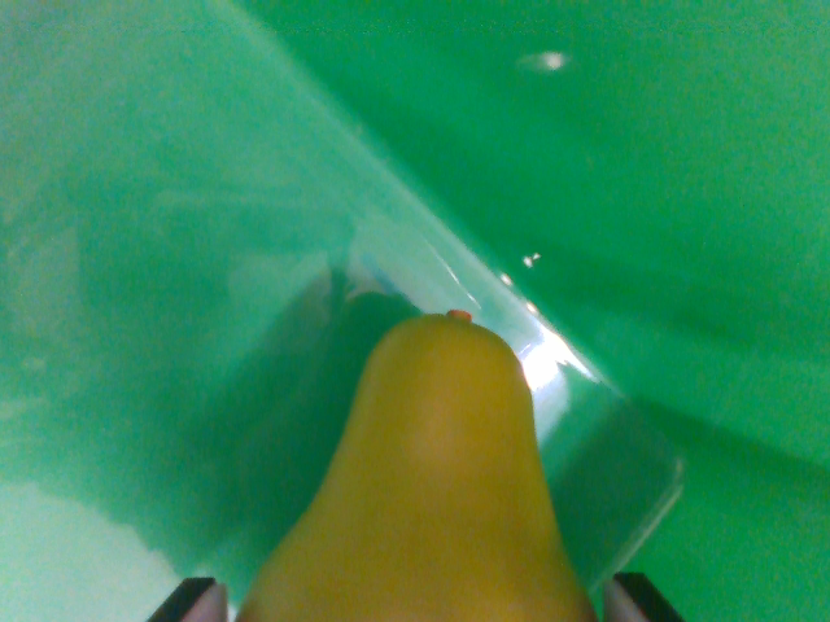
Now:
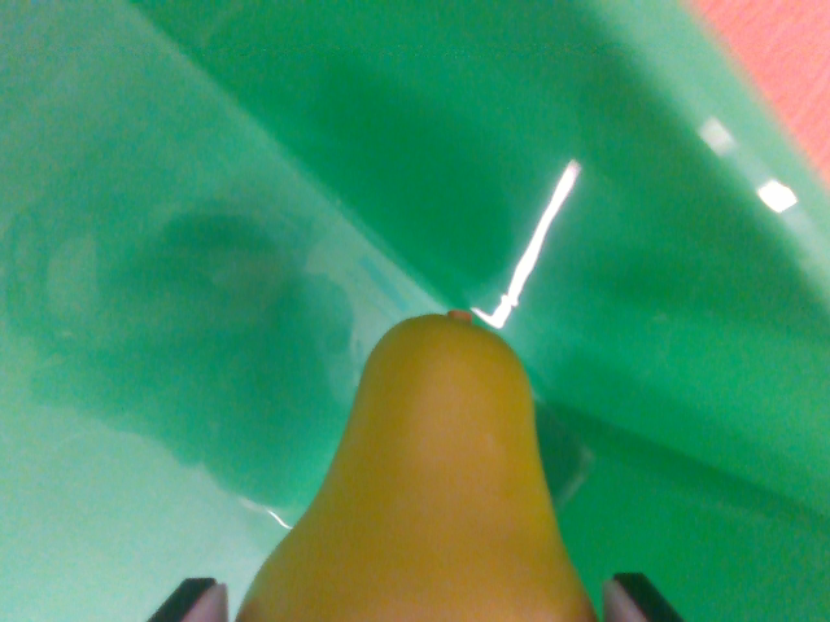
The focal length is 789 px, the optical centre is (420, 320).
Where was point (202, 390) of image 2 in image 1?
[178, 381]
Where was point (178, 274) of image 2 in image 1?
[143, 222]
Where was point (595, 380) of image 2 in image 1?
[716, 368]
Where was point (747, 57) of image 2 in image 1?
out of view
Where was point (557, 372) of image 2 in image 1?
[653, 358]
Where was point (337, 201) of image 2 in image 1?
[359, 127]
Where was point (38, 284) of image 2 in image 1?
out of view
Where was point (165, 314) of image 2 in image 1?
[125, 276]
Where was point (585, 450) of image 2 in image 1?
[678, 461]
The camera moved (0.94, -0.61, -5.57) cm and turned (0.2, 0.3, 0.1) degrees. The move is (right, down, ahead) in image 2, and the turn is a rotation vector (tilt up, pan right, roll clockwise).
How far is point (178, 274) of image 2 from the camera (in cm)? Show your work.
Same point in image 1: (143, 222)
Lens distortion: small
Without the rotation = (143, 222) rotated by (-0.2, -0.3, -0.1) degrees = (138, 225)
Disparity in y = 225 - 274 = -49 px
Pixels from centre = 225 - 320 = -95 px
Depth = (focal length × move down - pixels from centre × move ahead) / disparity = (789 × (-0.61) - (-95) × (-5.57)) / (-49) = (-481.29 - 529.15) / (-49) = -1010.44 / (-49) = 20.6 cm
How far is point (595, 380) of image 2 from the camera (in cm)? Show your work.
Same point in image 1: (716, 368)
Lens distortion: small
Without the rotation = (716, 368) rotated by (-0.2, -0.3, -0.1) degrees = (711, 370)
Disparity in x = 711 - 595 = 116 px
Pixels from centre = 711 - 420 = 291 px
Depth = (focal length × move right - pixels from centre × move ahead) / disparity = (789 × 0.94 - 291 × (-5.57)) / 116 = (741.66 - (-1620.87)) / 116 = 2362.53 / 116 = 20.4 cm
